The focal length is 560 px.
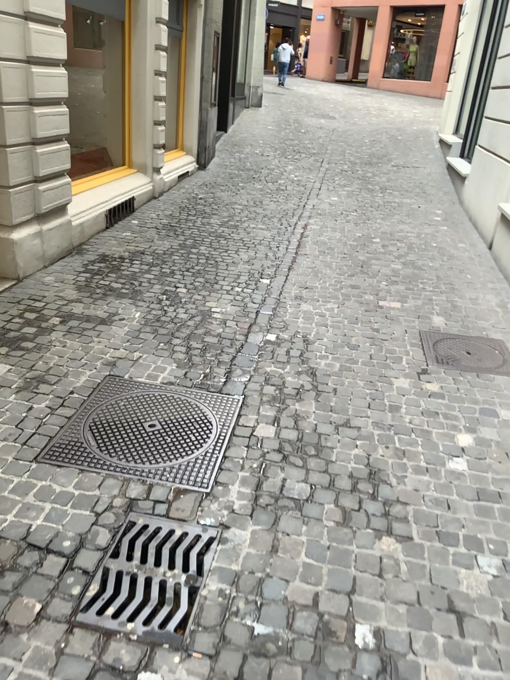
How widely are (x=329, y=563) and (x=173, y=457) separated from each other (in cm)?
89

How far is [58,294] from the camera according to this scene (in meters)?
4.21

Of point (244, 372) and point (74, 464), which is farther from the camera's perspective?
point (244, 372)

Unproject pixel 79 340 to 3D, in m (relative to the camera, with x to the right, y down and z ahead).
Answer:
(-1.11, 0.05, 3.59)

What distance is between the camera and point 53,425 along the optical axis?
275 cm

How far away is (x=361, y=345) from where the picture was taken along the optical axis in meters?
3.84

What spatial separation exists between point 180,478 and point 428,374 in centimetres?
178

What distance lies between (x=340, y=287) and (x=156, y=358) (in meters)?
1.96

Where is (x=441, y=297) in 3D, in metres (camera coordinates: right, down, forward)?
(1.57, -0.29, 4.73)

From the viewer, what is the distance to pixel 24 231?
4355mm

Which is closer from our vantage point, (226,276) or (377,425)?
(377,425)

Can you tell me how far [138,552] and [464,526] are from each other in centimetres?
133

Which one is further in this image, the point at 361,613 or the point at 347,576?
the point at 347,576

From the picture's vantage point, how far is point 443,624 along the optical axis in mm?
1901

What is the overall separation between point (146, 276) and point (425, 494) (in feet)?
9.72

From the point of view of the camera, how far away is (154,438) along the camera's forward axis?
108 inches

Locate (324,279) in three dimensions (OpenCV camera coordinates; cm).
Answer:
(62, -47, 495)

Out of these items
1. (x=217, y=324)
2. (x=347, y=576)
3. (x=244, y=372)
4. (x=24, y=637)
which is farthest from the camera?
(x=217, y=324)

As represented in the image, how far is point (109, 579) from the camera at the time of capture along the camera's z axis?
6.63 feet

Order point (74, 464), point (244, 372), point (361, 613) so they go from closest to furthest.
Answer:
point (361, 613)
point (74, 464)
point (244, 372)

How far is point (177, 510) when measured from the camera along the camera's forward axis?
2.33 m

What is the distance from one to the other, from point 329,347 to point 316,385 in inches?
20.2

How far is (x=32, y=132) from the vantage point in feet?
14.0
